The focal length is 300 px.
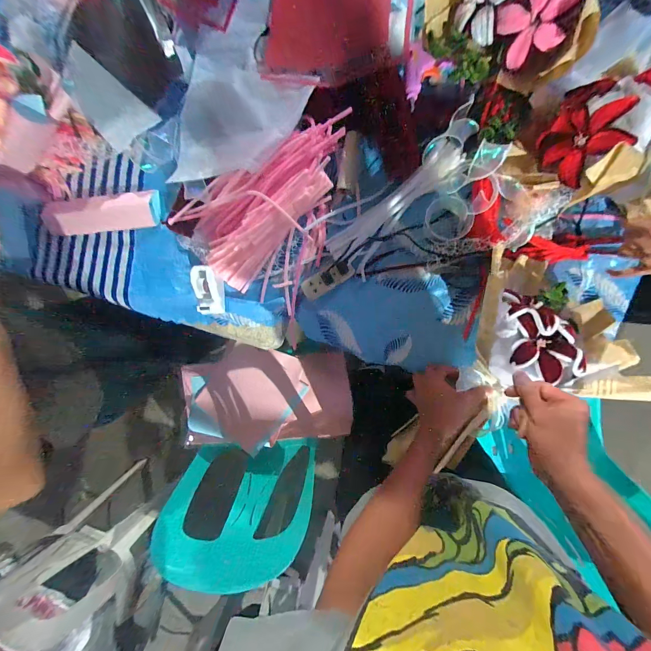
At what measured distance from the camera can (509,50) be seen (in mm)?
503

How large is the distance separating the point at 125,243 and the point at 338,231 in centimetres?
50.9

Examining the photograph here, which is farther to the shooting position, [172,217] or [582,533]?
[172,217]

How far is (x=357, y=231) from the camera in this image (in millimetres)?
611

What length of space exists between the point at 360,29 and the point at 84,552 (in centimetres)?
183.4

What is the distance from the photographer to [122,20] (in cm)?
62.6

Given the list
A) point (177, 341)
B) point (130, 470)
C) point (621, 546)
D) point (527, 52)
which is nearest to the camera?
point (621, 546)

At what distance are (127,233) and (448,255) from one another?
2.351 ft

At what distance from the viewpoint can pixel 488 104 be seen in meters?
0.55

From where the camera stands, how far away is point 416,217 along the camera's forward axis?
0.59 meters

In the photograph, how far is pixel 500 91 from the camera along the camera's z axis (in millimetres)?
536

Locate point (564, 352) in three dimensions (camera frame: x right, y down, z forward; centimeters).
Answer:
(38.7, 4.3, 48.5)

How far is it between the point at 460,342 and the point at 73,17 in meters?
1.06

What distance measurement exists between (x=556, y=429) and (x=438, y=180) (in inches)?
18.03

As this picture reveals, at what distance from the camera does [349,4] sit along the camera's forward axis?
1.832 feet

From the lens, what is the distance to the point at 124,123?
0.66 metres

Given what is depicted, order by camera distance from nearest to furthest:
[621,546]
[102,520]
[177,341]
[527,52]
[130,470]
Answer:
[621,546]
[527,52]
[177,341]
[102,520]
[130,470]

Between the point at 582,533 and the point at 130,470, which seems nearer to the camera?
the point at 582,533

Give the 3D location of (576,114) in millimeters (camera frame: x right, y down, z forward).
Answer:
(387, -325, 460)

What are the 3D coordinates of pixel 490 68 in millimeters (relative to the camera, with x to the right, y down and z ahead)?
(298, -464, 540)

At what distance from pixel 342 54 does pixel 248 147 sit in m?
0.24

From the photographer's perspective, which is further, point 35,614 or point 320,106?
point 35,614

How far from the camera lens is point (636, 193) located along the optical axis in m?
0.47
